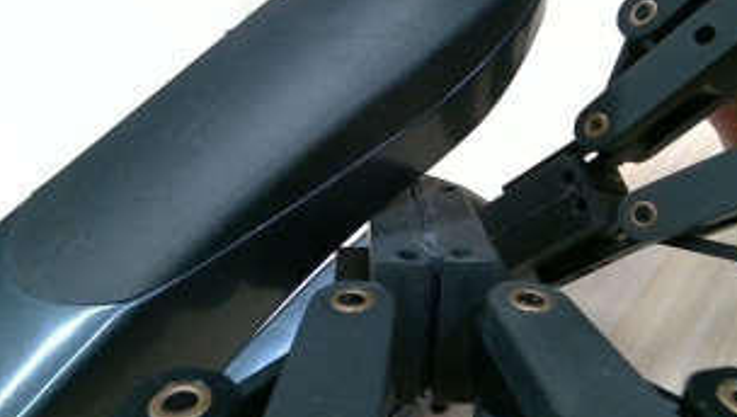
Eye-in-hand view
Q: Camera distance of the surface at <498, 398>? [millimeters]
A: 73mm
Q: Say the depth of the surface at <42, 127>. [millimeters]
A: 232mm
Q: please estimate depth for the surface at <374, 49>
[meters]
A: 0.073m
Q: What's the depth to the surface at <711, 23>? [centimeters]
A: 8.7cm
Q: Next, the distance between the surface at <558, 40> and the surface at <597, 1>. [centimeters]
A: 3.8cm
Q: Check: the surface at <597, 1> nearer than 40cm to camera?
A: yes
